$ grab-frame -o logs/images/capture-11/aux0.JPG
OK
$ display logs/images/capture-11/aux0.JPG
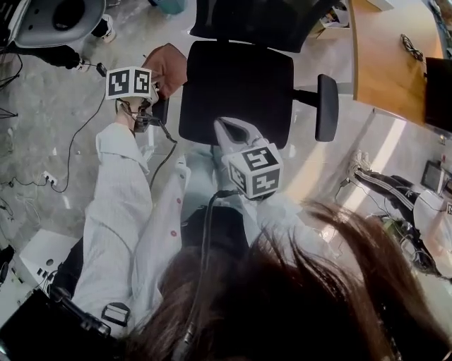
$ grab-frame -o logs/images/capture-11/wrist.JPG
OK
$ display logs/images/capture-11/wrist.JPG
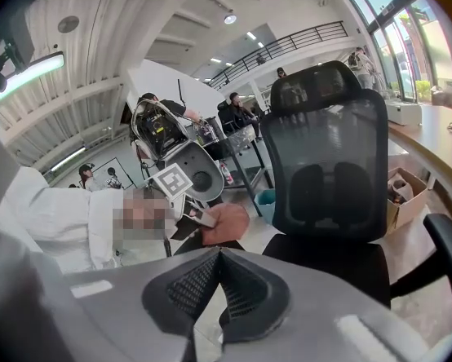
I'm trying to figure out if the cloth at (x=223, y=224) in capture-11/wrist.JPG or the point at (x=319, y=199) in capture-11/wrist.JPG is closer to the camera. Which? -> the cloth at (x=223, y=224) in capture-11/wrist.JPG
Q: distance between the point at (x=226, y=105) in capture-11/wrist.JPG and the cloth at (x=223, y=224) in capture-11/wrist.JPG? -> 2.78 metres
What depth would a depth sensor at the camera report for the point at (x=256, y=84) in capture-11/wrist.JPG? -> 4.95 metres
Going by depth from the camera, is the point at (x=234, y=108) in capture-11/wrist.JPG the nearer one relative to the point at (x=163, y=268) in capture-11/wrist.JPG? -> no
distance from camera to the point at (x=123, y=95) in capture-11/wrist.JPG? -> 1.92 metres
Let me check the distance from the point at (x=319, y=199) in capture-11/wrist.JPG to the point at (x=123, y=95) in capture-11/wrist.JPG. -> 3.60 metres
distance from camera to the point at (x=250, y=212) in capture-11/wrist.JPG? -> 1.37 metres
